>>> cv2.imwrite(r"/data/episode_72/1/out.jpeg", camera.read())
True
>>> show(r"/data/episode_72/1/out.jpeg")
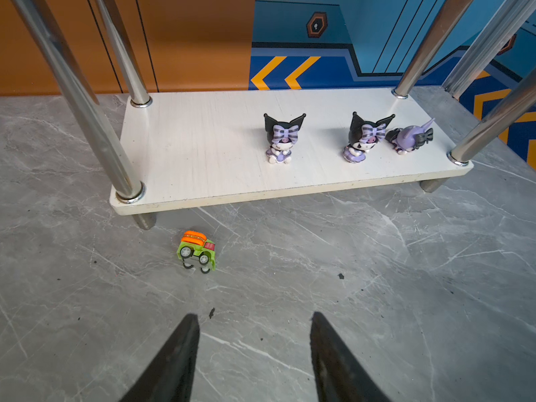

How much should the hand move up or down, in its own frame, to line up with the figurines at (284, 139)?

up: 2.5 centimetres

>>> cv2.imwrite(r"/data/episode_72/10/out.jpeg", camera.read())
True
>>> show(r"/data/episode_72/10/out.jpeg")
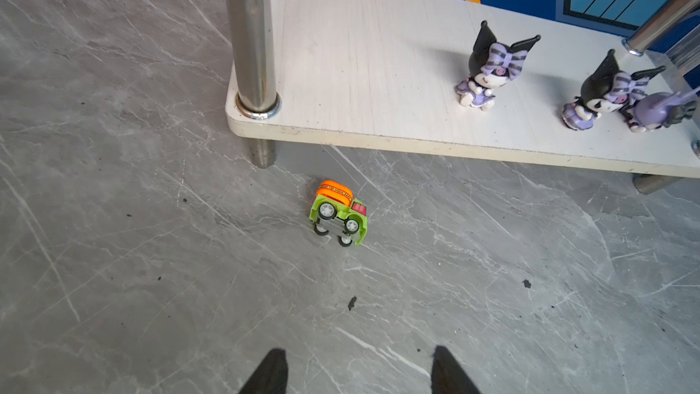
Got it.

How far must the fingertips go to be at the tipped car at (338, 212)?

14.1 centimetres

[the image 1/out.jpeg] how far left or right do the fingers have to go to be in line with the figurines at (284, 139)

right: 3.9 centimetres

